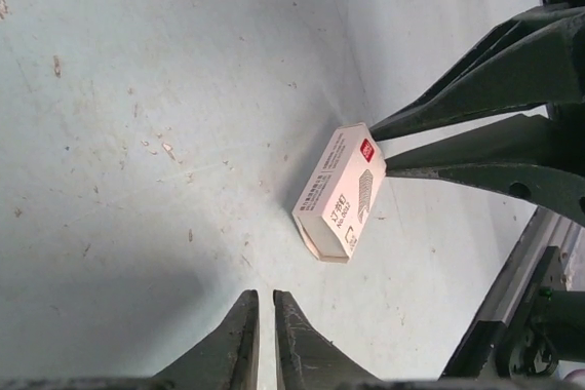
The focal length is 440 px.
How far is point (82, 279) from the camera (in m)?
0.123
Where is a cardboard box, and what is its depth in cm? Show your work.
Position in the image: (339, 195)
Edge pixels: (314, 254), (366, 126)
Apparent size = √((366 - 314)² + (254 - 126)²) = 138 px
True size ≈ 6.0 cm
Distance from the camera = focal length × true size / apparent size = 440 × 6.0 / 138 = 19.1 cm
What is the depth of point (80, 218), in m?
0.124
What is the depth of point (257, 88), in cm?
17.5
